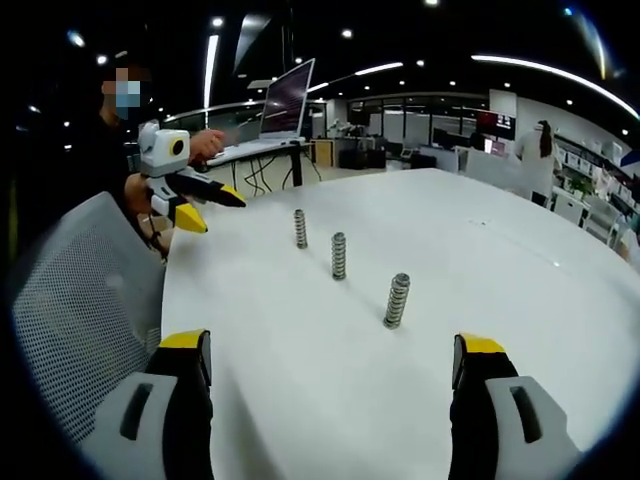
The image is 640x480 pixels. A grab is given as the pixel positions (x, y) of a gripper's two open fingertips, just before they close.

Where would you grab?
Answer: [[328, 260], [348, 255]]

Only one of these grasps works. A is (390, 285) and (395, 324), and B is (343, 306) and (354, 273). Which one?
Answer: A

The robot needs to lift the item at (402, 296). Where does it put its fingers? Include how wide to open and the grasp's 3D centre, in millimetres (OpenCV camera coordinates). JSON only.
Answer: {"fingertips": [[372, 295], [420, 311]], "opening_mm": 47, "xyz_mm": [60, 53, 176]}

